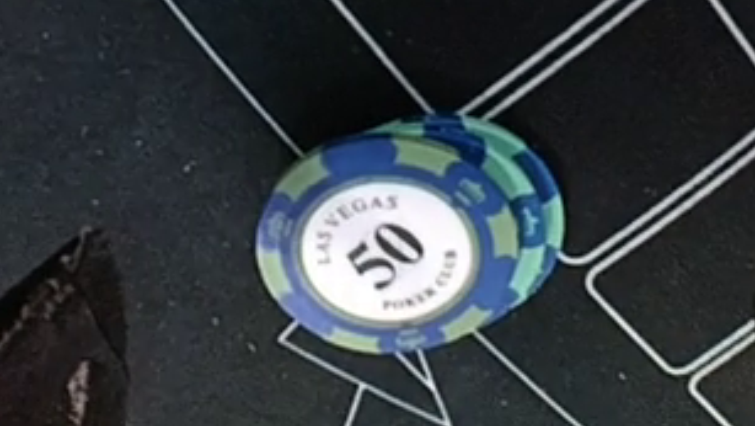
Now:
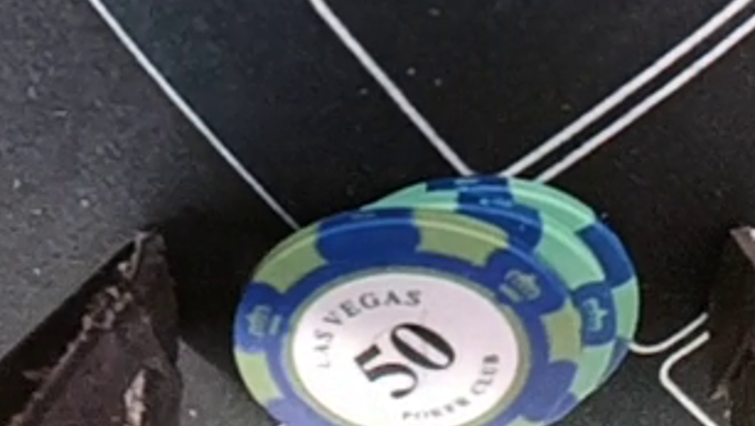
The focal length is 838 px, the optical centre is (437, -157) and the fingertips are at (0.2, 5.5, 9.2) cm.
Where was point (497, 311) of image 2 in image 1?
[454, 213]
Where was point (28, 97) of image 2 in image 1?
[97, 59]
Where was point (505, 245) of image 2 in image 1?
[459, 159]
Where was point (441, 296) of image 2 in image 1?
[412, 201]
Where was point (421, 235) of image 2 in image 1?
[398, 151]
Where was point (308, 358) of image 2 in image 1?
[312, 255]
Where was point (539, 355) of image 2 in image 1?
[487, 251]
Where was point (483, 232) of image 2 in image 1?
[443, 151]
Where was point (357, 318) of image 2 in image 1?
[350, 221]
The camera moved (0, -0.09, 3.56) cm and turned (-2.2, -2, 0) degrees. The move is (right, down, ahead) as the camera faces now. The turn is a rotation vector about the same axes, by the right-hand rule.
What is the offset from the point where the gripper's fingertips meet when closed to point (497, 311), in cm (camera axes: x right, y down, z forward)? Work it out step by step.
Match in image 1: (454, 213)
Lens distortion: too large to triangulate
Estimated depth ≈ 8.1 cm
Right of the camera ≈ 0.7 cm
Down from the camera ≈ 5.1 cm
Offset = (right, down, depth) - fingertips = (0.7, 5.1, 8.1) - (0.2, 5.5, 9.2) = (0.5, -0.4, -1.1) cm
Between the fingers? yes
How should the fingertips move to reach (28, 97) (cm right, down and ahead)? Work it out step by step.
Match in image 1: (97, 59)
Lens distortion: too large to triangulate
Estimated depth ≈ 8.9 cm
Right of the camera ≈ -4.9 cm
Down from the camera ≈ 3.0 cm
Offset = (right, down, depth) - fingertips = (-4.9, 3.0, 8.9) - (0.2, 5.5, 9.2) = (-5.1, -2.5, -0.3) cm
Between the fingers? no
